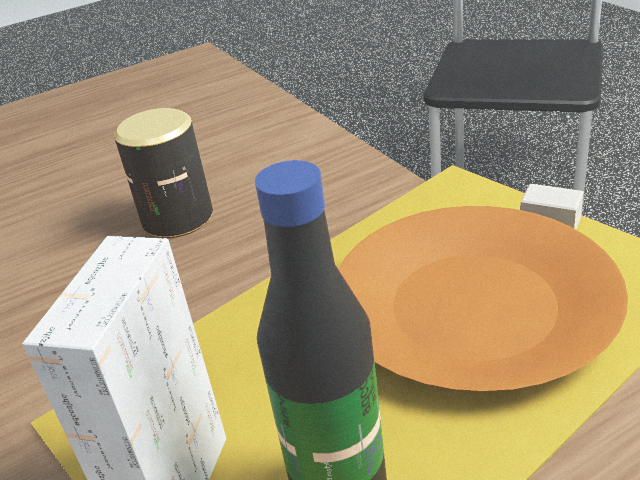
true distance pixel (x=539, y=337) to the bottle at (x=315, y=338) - 25.5 cm
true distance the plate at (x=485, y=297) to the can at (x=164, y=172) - 31.3 cm
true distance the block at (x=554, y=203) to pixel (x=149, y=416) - 40.4 cm
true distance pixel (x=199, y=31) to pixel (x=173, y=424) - 382.9 cm
